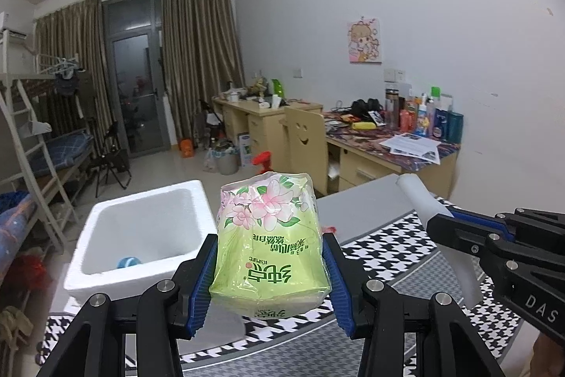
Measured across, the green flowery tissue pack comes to 50 mm.
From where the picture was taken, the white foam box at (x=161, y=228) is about 335 mm away.
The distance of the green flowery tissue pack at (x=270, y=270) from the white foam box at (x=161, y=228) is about 288 mm.
